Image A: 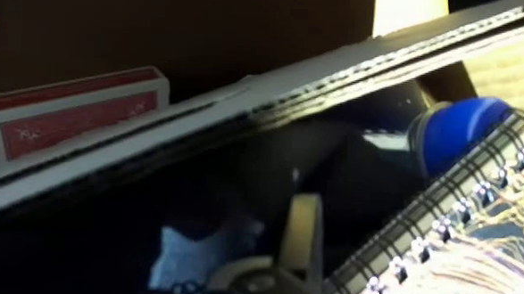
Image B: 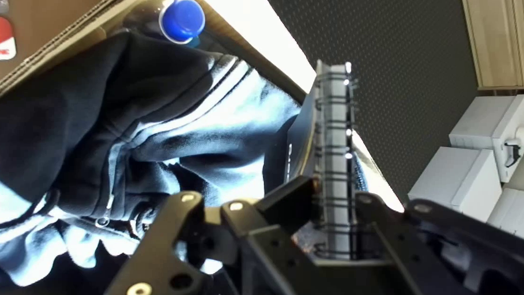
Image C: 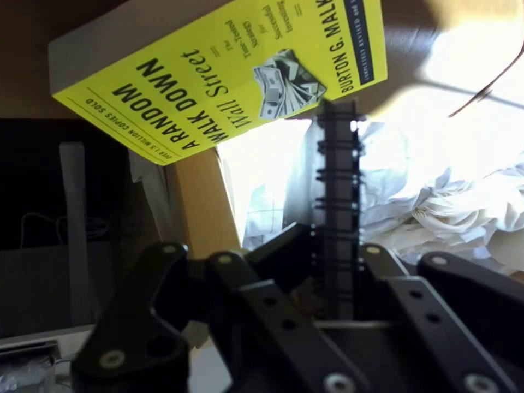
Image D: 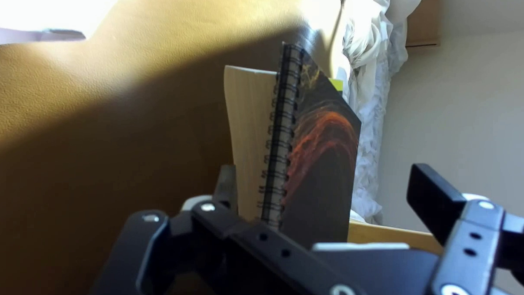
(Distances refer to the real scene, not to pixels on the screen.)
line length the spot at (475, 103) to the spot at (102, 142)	1.648 metres
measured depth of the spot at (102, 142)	0.241 metres
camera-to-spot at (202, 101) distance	0.275 metres
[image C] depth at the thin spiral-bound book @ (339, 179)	0.122 metres
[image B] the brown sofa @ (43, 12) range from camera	0.411 metres
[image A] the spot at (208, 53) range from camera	0.404 metres
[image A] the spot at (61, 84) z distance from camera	0.371 metres
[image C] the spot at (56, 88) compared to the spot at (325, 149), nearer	the spot at (325, 149)
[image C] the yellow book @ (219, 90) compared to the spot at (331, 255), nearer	the spot at (331, 255)
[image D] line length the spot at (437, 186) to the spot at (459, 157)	1.531 metres
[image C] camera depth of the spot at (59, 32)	0.262 metres
